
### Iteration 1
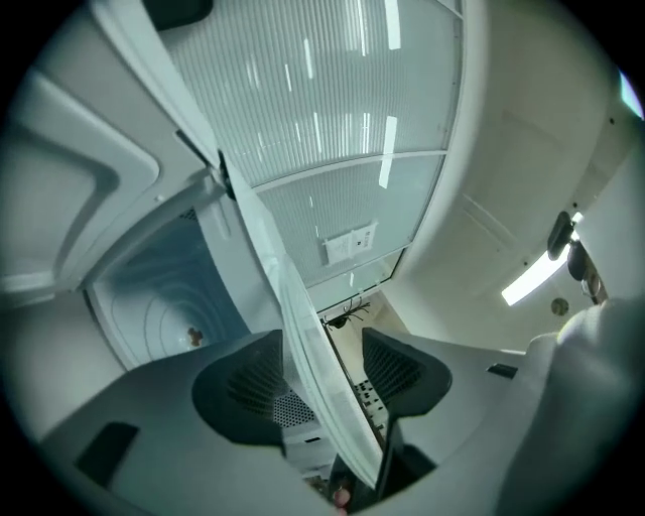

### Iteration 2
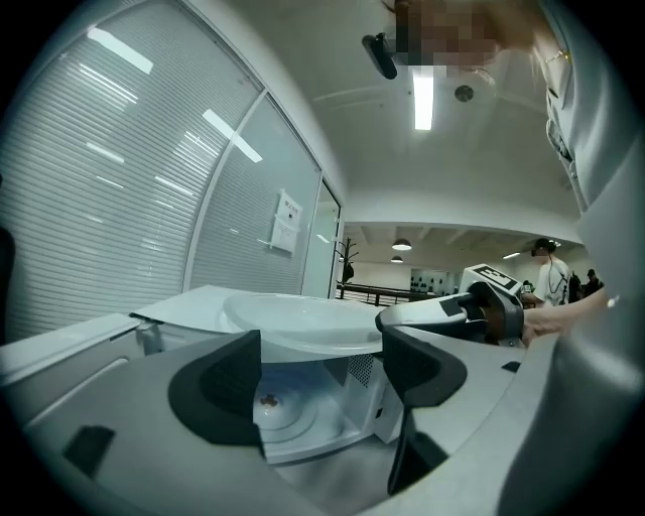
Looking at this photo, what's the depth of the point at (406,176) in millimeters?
2271 mm

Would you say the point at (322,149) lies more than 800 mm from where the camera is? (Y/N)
Y

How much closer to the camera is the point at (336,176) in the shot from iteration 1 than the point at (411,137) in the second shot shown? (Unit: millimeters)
1120 mm

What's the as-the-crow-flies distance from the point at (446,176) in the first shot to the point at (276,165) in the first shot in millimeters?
1449 mm

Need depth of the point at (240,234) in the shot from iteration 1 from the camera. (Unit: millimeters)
95 mm

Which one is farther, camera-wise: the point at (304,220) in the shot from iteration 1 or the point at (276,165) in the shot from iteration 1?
the point at (304,220) in the shot from iteration 1

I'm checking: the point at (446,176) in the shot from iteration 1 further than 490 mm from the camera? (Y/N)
Y

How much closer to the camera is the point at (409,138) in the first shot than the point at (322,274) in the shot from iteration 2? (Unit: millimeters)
1289 mm

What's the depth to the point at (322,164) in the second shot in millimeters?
1650 mm

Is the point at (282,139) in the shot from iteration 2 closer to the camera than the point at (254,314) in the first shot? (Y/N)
N

